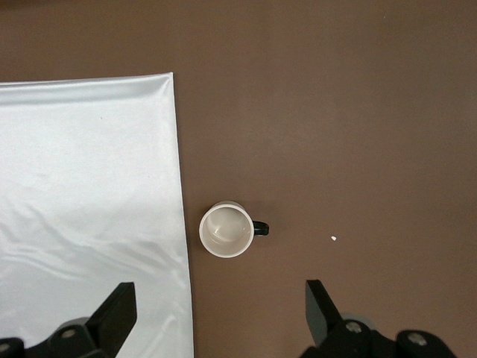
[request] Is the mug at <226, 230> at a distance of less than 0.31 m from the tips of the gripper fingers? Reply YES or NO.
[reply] NO.
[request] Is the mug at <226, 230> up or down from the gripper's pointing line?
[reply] Down.
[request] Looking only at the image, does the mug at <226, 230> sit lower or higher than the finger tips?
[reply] Higher.
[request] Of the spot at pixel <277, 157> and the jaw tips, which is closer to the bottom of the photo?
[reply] The jaw tips.
